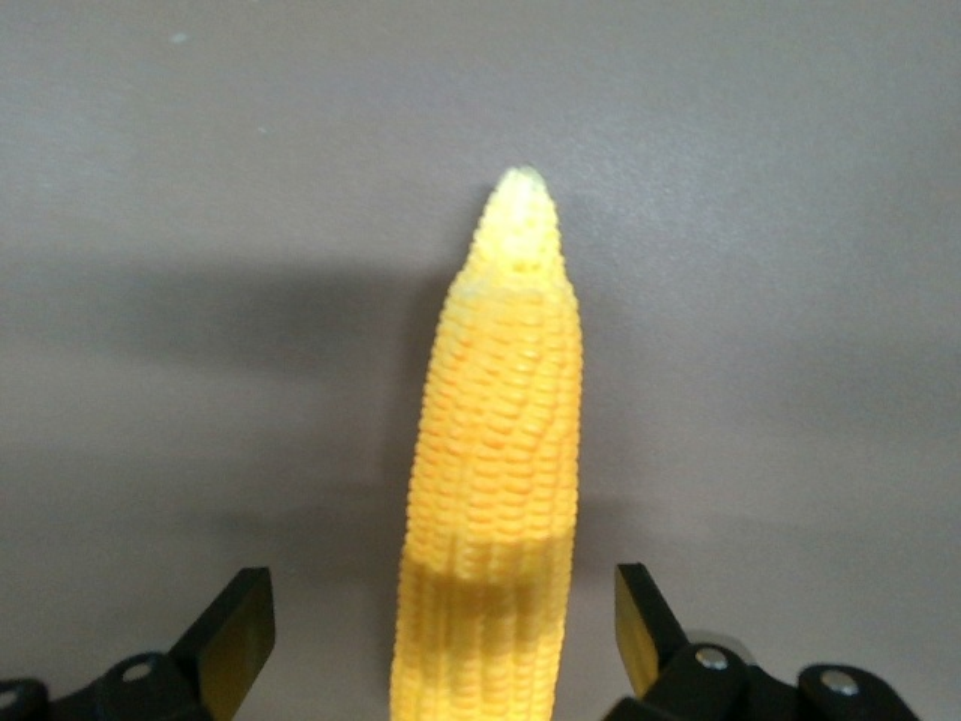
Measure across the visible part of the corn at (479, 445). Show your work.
Real size ≈ 3.9 cm
Edge pixels: (418, 440), (577, 455)
Size in the image = √((577 − 418)² + (455 − 440)²) = 160 px
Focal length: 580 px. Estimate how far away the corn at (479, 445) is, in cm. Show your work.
Depth = focal length × real size / size in the image = 580 × 3.9 / 160 = 14.1 cm
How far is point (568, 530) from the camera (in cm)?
14.7
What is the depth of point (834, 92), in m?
0.161
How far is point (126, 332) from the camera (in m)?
0.171
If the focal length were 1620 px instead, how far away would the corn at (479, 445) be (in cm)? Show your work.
Depth = focal length × real size / size in the image = 1620 × 3.9 / 160 = 39.5 cm
